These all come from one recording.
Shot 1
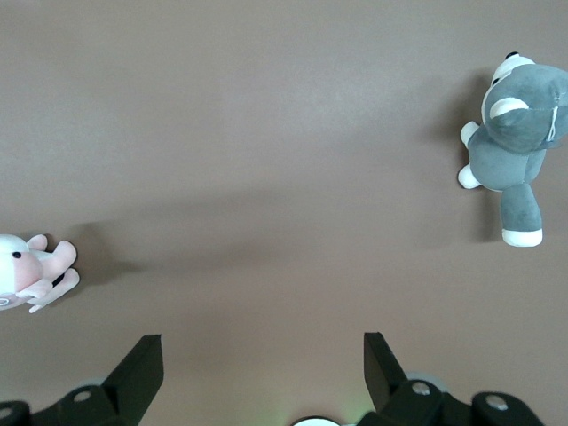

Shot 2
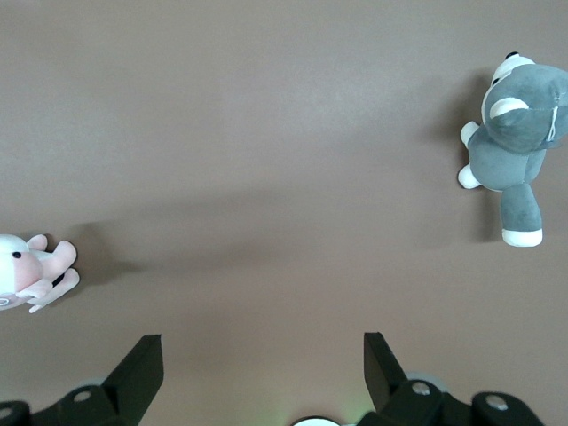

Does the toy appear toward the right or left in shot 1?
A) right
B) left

A) right

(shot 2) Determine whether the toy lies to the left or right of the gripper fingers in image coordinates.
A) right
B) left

A) right

